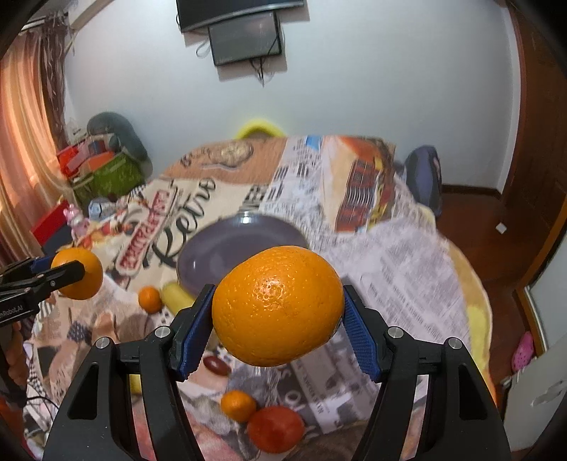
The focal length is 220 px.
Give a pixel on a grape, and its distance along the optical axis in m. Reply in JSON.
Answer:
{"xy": [217, 364], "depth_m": 0.188}

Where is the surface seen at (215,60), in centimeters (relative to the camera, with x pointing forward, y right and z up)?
(90.7, -34.6, 98.3)

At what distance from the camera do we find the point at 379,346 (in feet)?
0.21

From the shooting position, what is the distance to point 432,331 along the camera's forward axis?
0.19m

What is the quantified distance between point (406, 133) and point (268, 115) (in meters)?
0.90

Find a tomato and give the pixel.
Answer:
[276, 429]

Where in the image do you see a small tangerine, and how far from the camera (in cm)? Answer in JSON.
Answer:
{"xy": [149, 300], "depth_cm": 25.1}

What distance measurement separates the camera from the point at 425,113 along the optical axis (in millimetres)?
1007

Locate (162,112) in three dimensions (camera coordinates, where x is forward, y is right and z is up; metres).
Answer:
(1.189, -0.787, 0.839)

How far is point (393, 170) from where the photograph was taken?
0.49 metres

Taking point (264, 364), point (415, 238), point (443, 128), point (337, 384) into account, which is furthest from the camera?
point (443, 128)

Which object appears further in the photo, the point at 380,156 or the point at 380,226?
the point at 380,156

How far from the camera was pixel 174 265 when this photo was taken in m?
0.33

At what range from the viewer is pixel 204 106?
3.838 ft

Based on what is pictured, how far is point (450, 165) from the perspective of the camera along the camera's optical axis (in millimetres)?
1194

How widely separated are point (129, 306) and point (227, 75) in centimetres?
130.6

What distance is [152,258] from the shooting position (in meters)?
0.34

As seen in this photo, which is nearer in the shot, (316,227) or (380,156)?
(316,227)

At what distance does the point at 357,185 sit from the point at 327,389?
0.37m

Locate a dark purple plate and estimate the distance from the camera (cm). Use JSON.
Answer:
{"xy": [237, 249], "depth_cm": 33.5}

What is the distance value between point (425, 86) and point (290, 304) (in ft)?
5.08
